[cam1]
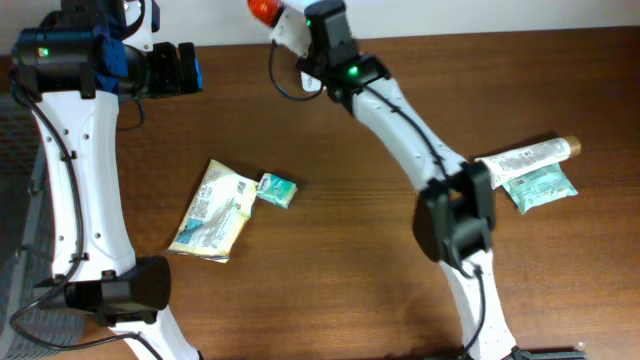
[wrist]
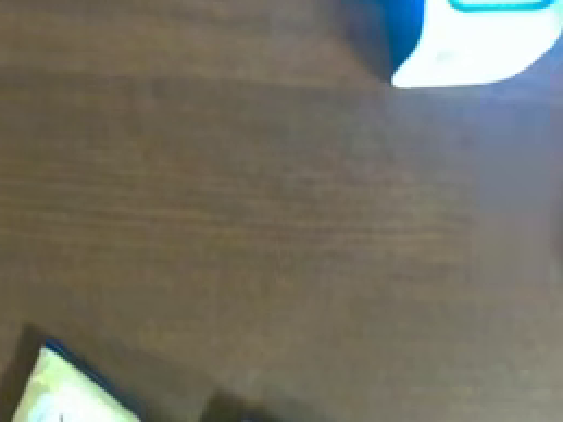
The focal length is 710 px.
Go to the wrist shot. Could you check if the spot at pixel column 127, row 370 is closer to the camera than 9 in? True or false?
false
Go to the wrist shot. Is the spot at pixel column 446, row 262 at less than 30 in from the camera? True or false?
true
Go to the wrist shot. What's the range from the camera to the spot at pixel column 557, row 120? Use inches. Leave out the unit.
20.3
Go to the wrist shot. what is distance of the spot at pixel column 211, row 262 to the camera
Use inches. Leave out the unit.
16.8
